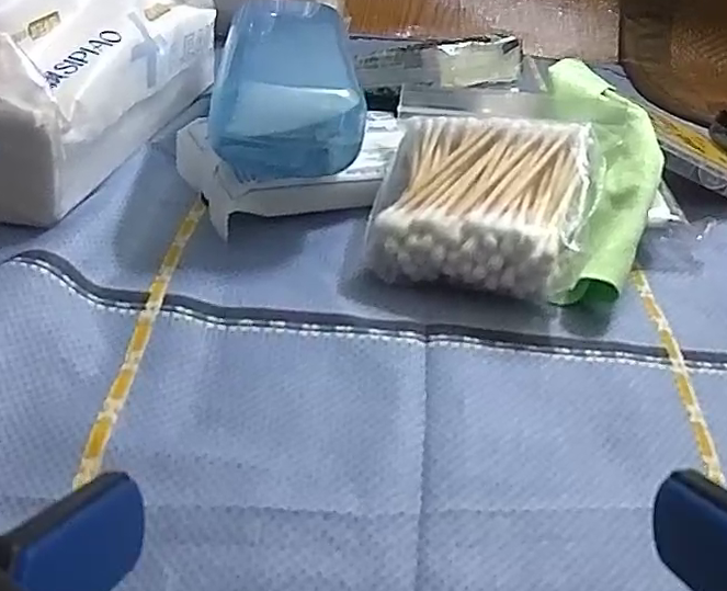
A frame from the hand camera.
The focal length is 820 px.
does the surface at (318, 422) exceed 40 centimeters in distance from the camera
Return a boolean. false
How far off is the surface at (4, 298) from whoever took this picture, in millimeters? 218 millimeters
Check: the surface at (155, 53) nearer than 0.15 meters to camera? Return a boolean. false
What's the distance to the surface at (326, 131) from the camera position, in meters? 0.261 meters
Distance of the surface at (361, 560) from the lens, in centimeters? 17.1 centimeters
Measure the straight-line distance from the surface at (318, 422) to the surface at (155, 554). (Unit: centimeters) 5.7 centimeters
